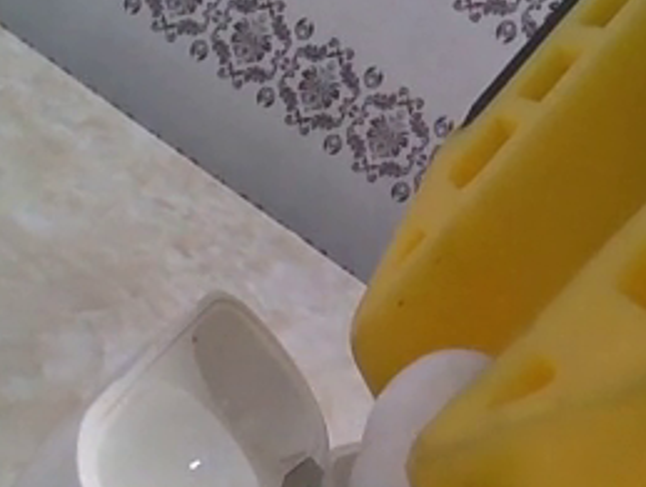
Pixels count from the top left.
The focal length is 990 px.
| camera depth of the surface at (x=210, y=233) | 23.6 in |
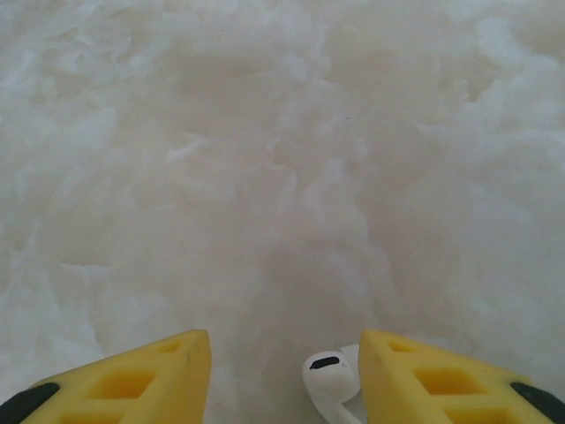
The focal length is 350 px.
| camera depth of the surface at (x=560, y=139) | 4.8 in |
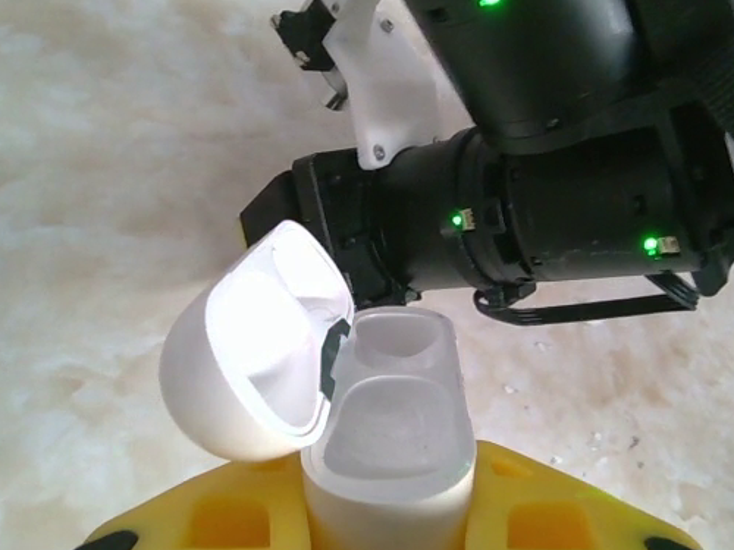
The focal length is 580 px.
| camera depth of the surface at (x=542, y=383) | 15.6 in |
